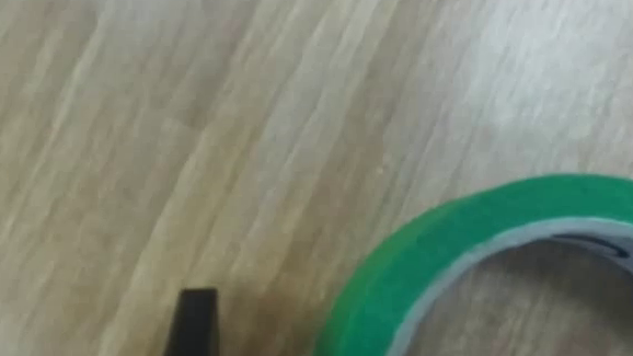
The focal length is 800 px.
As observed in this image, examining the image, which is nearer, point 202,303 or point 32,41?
point 202,303

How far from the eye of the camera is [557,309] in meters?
0.177

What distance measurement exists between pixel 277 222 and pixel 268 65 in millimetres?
34

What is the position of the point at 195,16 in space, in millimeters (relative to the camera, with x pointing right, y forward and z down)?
(-26, 174, -34)

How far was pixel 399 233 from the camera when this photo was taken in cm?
15.9

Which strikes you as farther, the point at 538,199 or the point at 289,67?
the point at 289,67

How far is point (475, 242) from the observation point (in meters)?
0.145

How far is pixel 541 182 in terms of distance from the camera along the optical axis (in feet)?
0.490

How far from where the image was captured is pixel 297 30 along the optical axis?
177 mm

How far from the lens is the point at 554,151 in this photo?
0.182m

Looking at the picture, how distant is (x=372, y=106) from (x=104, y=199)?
61 mm

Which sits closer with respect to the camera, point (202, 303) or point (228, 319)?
point (202, 303)

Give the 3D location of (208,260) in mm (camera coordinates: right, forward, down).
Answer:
(-23, 168, 17)

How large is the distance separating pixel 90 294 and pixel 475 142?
8.9 cm

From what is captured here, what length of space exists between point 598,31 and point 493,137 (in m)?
0.035

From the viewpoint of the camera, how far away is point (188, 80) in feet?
0.565

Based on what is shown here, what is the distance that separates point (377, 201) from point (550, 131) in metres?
0.043

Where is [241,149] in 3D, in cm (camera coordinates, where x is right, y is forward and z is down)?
(-1.6, 17.2, -0.6)

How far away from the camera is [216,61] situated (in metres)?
0.174

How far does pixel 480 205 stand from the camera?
0.147m

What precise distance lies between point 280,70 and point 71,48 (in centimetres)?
4.4
